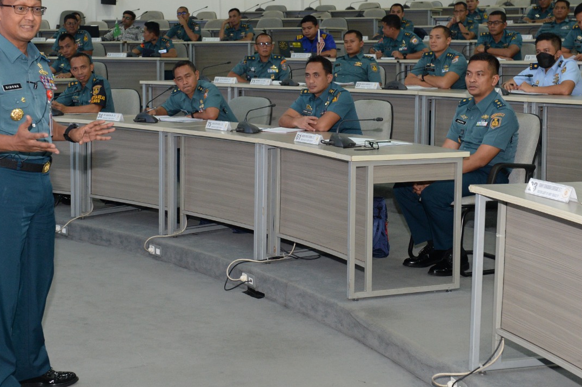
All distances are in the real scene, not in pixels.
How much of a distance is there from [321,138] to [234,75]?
3.86 meters

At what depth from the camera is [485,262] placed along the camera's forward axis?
3673 mm

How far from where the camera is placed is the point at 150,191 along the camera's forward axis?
456cm

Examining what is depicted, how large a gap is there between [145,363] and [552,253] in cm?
150

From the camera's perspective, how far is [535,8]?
11341 mm

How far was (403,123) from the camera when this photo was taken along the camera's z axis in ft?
18.9

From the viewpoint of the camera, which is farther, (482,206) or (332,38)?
(332,38)

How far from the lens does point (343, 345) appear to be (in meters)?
3.04

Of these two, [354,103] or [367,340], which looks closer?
[367,340]

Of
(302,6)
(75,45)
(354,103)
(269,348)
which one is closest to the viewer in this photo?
(269,348)

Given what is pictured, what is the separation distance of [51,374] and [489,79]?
2435 mm

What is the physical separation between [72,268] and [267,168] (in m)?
1.25

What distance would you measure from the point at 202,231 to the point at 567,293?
8.90 ft

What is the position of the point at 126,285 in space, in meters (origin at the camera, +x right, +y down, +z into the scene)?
(-0.82, 0.46, 3.88)

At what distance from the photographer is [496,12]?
765 centimetres

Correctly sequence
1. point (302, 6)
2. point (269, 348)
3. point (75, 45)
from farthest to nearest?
point (302, 6) → point (75, 45) → point (269, 348)

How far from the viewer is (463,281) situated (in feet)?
11.6

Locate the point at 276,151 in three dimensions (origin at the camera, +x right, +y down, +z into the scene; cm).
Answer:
(-7, -20, 376)

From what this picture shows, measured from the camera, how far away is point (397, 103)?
5755mm

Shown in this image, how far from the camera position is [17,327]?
97.1 inches

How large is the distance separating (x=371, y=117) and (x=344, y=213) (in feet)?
4.17

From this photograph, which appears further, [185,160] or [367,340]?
[185,160]

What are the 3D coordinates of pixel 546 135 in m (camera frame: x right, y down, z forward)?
(1.57, -0.36, 4.78)
